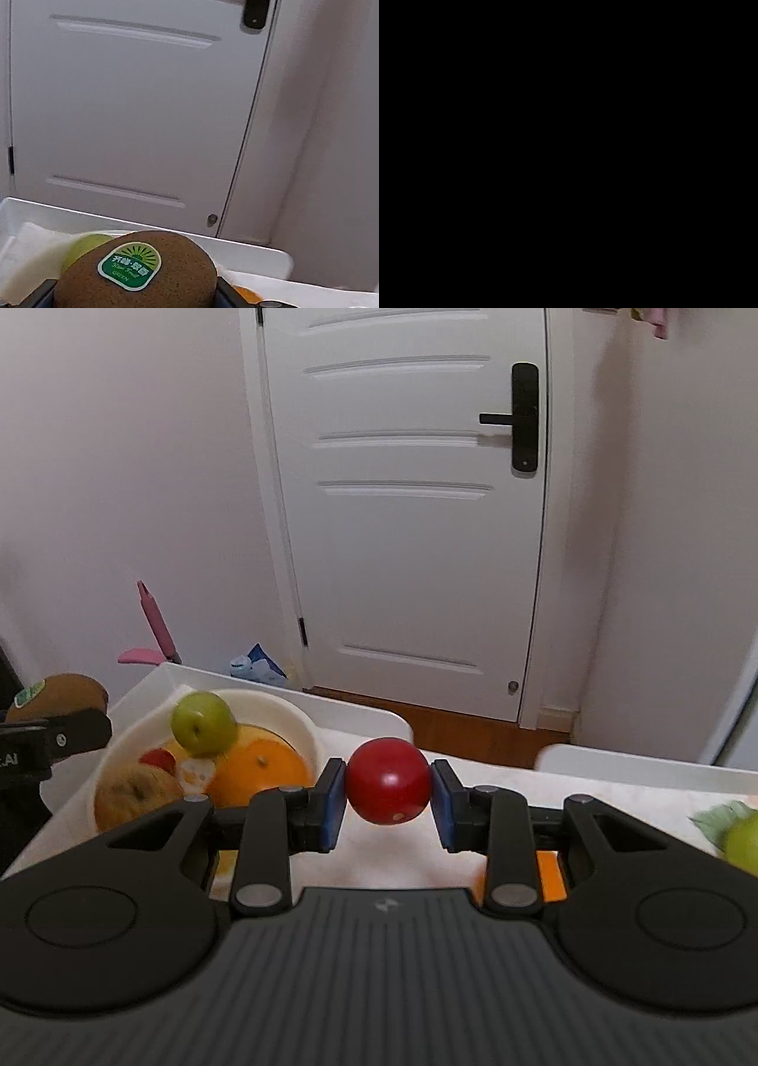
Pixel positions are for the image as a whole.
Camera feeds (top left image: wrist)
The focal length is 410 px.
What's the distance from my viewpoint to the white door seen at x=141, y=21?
111.0 centimetres.
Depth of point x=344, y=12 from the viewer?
104.4 centimetres.
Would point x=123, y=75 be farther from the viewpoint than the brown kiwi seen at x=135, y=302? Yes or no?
Yes.
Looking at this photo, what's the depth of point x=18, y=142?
130.7 centimetres.
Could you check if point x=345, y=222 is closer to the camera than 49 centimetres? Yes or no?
No.
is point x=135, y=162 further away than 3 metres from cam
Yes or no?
No.
